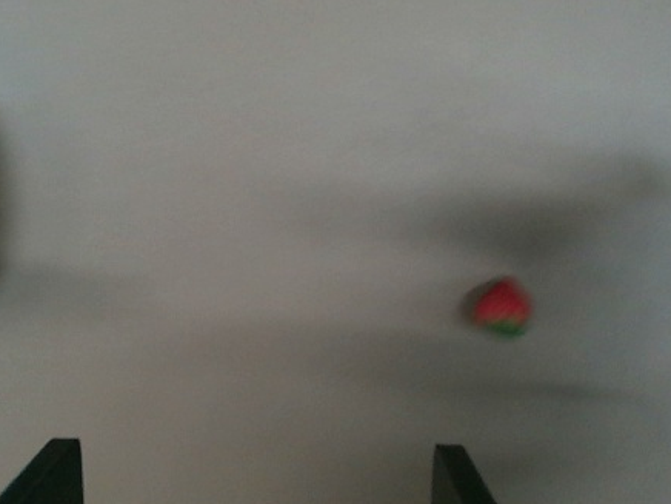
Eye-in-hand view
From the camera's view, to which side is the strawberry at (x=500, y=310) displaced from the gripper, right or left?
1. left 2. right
2
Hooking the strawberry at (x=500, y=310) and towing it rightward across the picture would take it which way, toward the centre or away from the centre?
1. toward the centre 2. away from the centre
2
